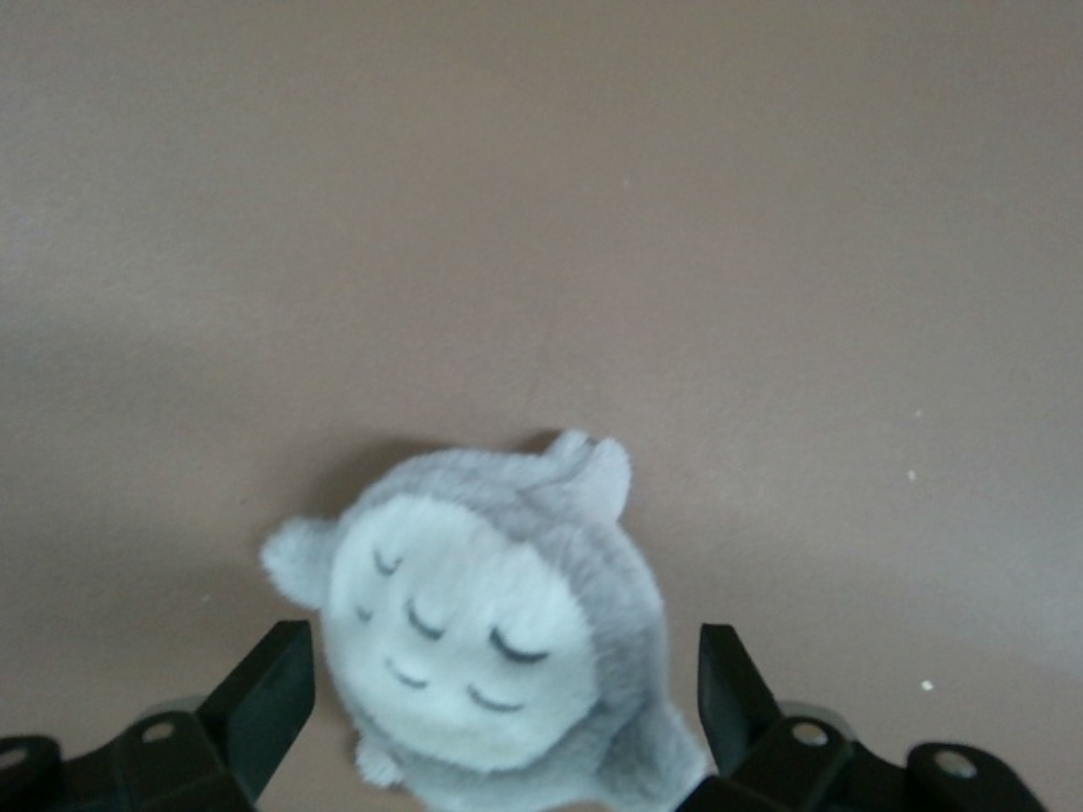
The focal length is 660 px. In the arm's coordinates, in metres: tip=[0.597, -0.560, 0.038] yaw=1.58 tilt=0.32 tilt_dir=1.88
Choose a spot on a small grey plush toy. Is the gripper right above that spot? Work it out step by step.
Small grey plush toy: pixel (489, 635)
Where the gripper would land: (505, 661)
Offset right in the image: about -0.009 m
Offset up in the image: about 0.016 m
Image right, in the arm's axes = (cos(yaw), sin(yaw)) = (cos(1.58), sin(1.58)) = (-0.009, 1.000)
Image up, in the arm's axes = (-sin(yaw), cos(yaw)) = (-1.000, -0.009)
Move = offset right * image right + offset up * image up = -0.009 * (-0.009, 1.000) + 0.016 * (-1.000, -0.009) = (-0.016, -0.009) m
New position = tip + move = (0.597, -0.560) + (-0.016, -0.009) = (0.581, -0.569) m
Length of the move = sqrt((-0.016)^2 + (-0.009)^2) = 0.018 m
Lined up (within 0.02 m)? 0.018 < 0.02, so yes
